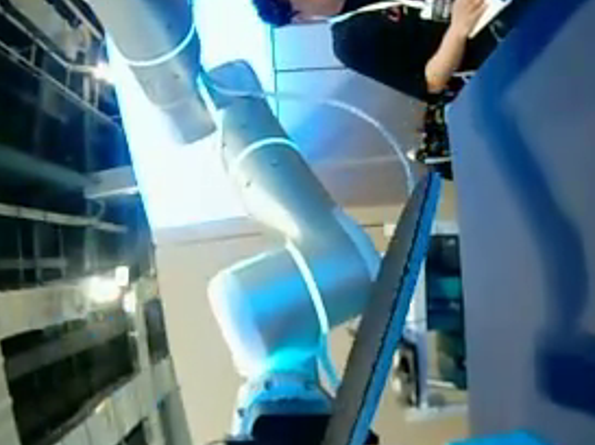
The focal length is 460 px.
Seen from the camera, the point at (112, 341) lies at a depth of 5.82 m.
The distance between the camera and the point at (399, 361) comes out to 1.78 m.
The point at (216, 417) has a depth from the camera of 2.39 m.
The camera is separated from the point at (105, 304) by 5.76 m.
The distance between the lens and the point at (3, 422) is 3.75 m.
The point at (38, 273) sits 4.63 m from the camera.
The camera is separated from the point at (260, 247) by 2.34 m.
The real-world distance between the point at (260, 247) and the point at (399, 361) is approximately 0.93 m.
